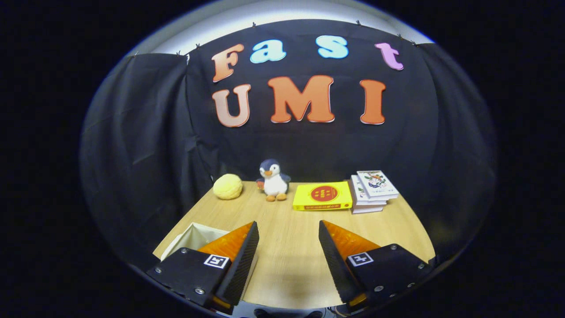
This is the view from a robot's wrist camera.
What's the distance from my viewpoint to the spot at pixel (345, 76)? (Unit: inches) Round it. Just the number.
25
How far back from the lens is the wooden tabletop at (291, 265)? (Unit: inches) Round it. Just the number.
14
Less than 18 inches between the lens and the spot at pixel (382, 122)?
no
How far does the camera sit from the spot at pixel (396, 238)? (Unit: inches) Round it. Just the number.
15
